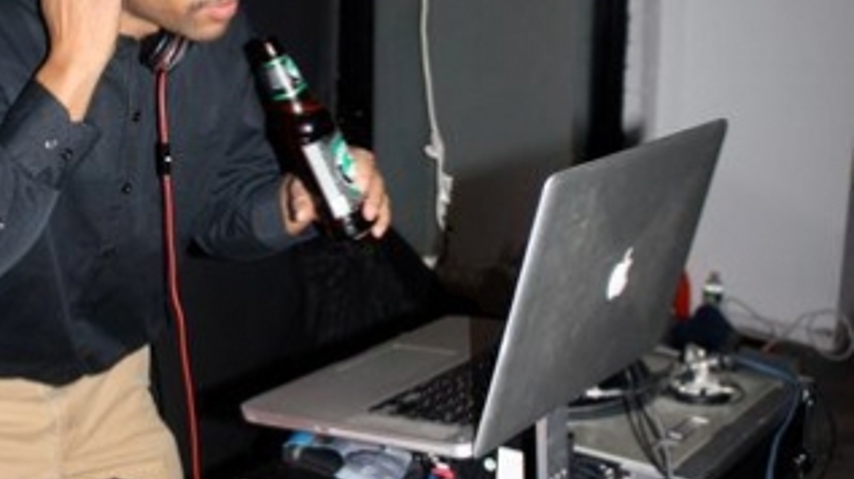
[request] Need to know the nearer one: the laptop keyboard at (445,394) or the silver laptop at (548,318).
[reply] the silver laptop
